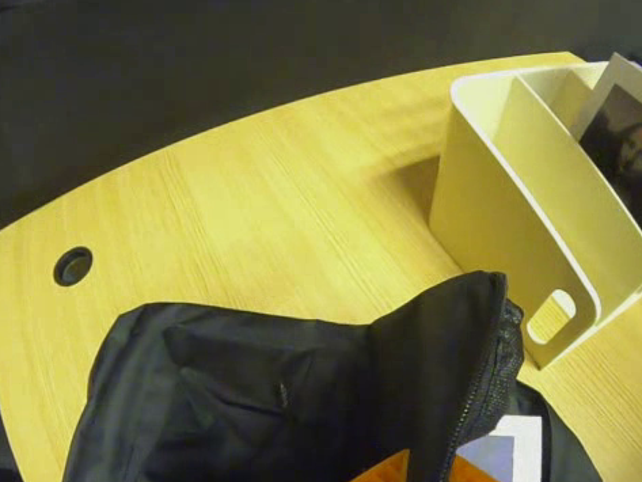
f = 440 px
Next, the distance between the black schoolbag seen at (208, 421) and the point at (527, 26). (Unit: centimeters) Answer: 78.9 centimetres.
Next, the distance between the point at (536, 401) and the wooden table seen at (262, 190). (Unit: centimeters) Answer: 40.3 centimetres.
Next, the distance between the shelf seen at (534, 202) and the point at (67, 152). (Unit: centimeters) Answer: 55.7 centimetres.
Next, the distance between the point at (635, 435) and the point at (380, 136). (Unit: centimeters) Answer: 52.0 centimetres.
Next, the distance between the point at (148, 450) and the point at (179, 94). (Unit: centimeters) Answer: 46.1 centimetres.
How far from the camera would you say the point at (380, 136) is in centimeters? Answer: 58.1 centimetres.
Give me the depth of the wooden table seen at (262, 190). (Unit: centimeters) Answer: 53.2 centimetres.
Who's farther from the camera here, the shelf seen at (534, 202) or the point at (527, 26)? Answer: The point at (527, 26).
